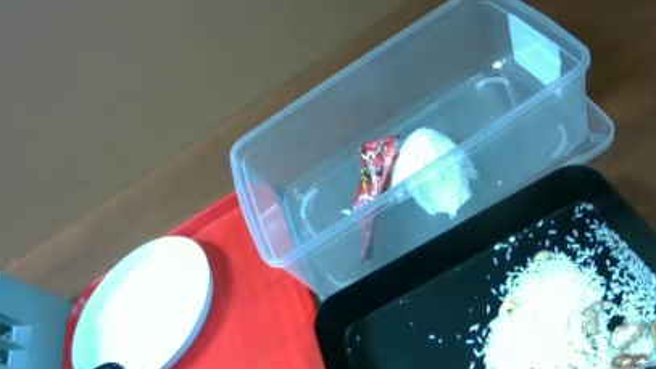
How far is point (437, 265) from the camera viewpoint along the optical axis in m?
0.454

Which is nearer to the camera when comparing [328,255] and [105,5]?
[328,255]

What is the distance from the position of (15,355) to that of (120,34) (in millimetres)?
386

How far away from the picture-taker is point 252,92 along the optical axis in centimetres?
77.7

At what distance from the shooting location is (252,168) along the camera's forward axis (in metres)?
0.546

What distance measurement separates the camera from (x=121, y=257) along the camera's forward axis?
2.313 feet

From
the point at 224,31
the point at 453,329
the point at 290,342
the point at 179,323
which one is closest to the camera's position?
the point at 453,329

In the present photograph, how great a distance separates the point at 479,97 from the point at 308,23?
0.947 feet

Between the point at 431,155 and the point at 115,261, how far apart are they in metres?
0.447

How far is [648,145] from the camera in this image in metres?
0.436

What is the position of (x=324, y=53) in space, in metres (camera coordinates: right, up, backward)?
(-0.002, 0.190, -0.772)

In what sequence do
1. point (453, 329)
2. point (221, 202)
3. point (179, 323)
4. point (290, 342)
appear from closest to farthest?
point (453, 329) → point (290, 342) → point (179, 323) → point (221, 202)

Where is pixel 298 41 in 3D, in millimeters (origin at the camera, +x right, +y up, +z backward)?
(-38, 201, -749)

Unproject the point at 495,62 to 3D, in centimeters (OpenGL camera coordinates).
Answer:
(18.5, 13.5, -56.2)

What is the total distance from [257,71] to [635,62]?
48.6 centimetres

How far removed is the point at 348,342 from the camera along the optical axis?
455mm

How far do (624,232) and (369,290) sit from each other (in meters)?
0.215

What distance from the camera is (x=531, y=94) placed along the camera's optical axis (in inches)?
20.45

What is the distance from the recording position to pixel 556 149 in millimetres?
461

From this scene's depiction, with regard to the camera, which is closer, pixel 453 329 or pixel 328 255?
pixel 453 329

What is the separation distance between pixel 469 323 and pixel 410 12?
481 millimetres

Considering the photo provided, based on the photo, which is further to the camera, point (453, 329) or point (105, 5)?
point (105, 5)

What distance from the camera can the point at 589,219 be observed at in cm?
42.1
